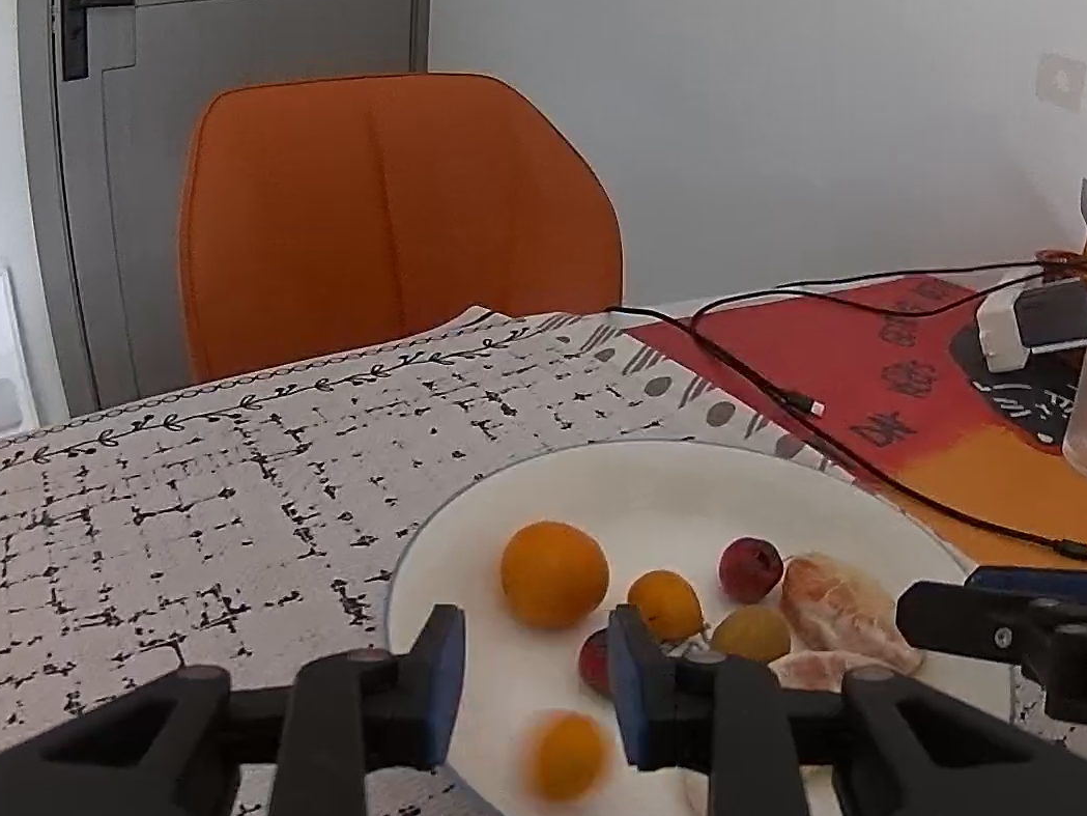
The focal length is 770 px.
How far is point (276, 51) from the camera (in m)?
1.386
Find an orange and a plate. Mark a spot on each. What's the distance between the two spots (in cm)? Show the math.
Orange: at (551, 569), depth ~ 25.7 cm
Plate: at (661, 503), depth ~ 31.2 cm
Offset across the image ~ 4.9 cm
Depth offset = 31.2 - 25.7 = 5.5 cm
Straight-line distance = sqrt(offset across the image**2 + depth offset**2) = sqrt(4.9**2 + 5.5**2) = 7.4 cm
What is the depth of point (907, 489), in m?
0.378
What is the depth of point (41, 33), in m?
1.079
